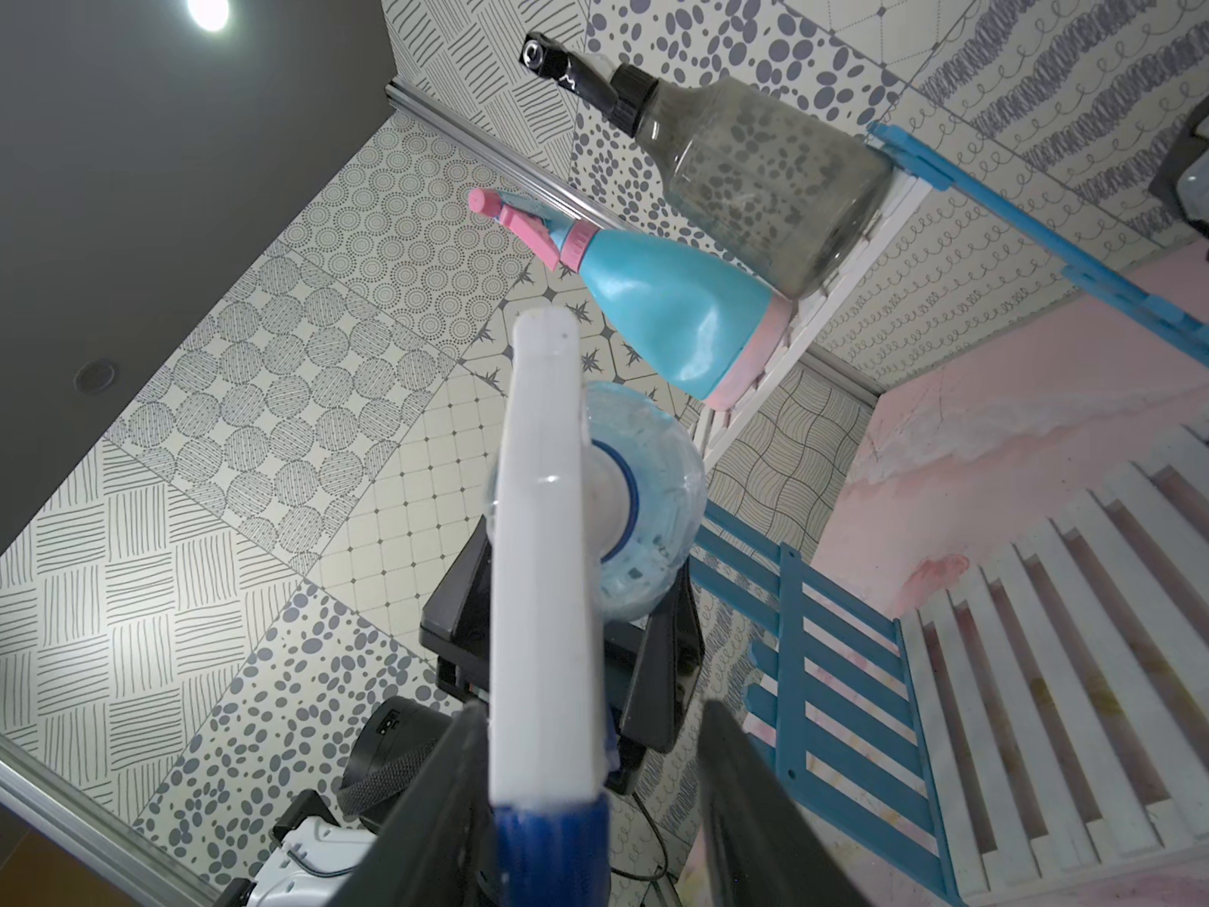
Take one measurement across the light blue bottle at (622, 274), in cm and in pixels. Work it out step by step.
Actual size ≈ 19.7 cm
Edge pixels: (486, 190), (766, 363)
Apparent size = sqrt((766 - 486)^2 + (363 - 190)^2) = 329 px
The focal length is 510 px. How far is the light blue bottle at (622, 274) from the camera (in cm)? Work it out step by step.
Depth = focal length * actual size / apparent size = 510 * 19.7 / 329 = 30.5 cm
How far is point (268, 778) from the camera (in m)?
0.641
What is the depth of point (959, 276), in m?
0.605
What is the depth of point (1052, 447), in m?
0.448
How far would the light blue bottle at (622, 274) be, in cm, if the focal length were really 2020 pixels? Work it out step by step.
Depth = focal length * actual size / apparent size = 2020 * 19.7 / 329 = 121.0 cm
